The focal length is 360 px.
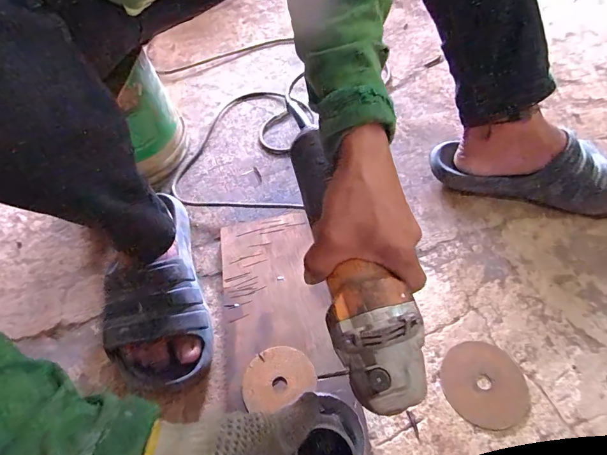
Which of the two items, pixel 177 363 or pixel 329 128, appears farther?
pixel 177 363

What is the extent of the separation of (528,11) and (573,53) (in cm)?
45.7

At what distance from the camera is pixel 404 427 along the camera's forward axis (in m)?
0.366

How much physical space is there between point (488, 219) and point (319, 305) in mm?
269

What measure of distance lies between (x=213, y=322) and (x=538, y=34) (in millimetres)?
499

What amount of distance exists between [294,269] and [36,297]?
13.71 inches

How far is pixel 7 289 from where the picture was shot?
1.629 feet

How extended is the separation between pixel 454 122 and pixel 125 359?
1.965 feet

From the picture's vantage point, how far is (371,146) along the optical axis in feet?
0.916

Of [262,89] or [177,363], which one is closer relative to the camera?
[177,363]

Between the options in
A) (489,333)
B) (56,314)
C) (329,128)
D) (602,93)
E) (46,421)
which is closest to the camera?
(46,421)

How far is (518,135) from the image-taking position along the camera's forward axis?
45.0 centimetres

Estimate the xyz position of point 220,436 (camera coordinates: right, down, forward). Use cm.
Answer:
(-5.3, 13.4, 23.1)

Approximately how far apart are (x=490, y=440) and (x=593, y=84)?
0.659 metres

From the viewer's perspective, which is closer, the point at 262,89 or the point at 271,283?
the point at 271,283

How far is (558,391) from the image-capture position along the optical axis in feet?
1.233

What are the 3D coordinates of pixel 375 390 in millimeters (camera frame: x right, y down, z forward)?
(53, 121, 266)

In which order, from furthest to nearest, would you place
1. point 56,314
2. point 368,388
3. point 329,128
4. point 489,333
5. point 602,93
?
point 602,93 > point 56,314 > point 489,333 > point 329,128 > point 368,388

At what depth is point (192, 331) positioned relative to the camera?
0.409 metres

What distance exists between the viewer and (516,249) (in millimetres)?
469

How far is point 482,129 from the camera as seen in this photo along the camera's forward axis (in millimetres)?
476

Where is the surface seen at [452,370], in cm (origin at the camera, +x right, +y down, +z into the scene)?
(16.4, 15.8, 39.5)

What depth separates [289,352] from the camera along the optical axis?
400 mm
